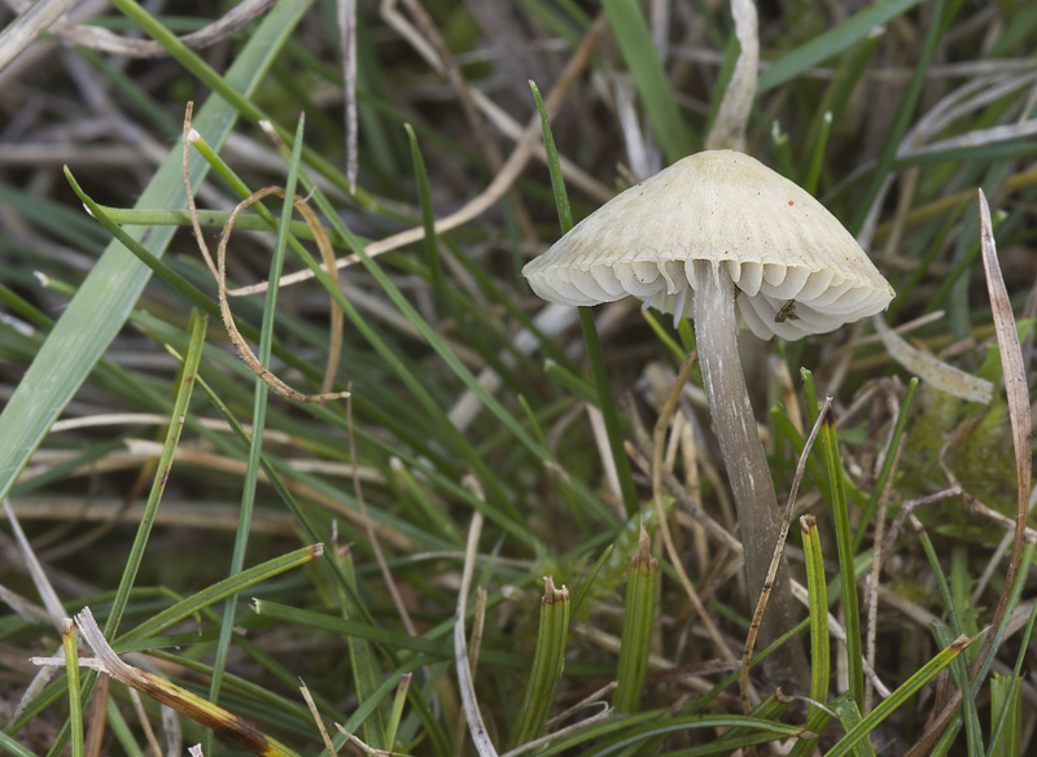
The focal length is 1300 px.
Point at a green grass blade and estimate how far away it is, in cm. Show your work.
Pixel: (258, 421)
Edge pixels: (211, 701), (300, 121)
Apparent span = sqrt((300 - 211)**2 + (701 - 121)**2) = 587 px
Physical span ~ 4.6 cm
Depth = focal length * physical span / apparent span = 1300 * 4.6 / 587 = 10.2 cm
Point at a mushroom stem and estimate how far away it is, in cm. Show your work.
Pixel: (743, 463)
Edge pixels: (700, 261), (793, 688)
Apparent span = sqrt((793 - 700)**2 + (688 - 261)**2) = 437 px
Physical span ~ 3.5 cm
Depth = focal length * physical span / apparent span = 1300 * 3.5 / 437 = 10.4 cm
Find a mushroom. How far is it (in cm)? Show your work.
Pixel: (725, 283)
Edge pixels: (678, 162), (779, 675)
Apparent span = sqrt((779 - 678)**2 + (675 - 162)**2) = 523 px
Physical span ~ 3.9 cm
Depth = focal length * physical span / apparent span = 1300 * 3.9 / 523 = 9.7 cm
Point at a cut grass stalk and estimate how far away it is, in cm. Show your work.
Pixel: (637, 628)
Edge pixels: (626, 710), (647, 532)
Apparent span = sqrt((647 - 626)**2 + (710 - 532)**2) = 179 px
Physical span ~ 1.4 cm
Depth = focal length * physical span / apparent span = 1300 * 1.4 / 179 = 10.2 cm
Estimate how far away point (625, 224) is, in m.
0.094
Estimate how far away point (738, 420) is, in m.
0.105
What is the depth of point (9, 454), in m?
0.102
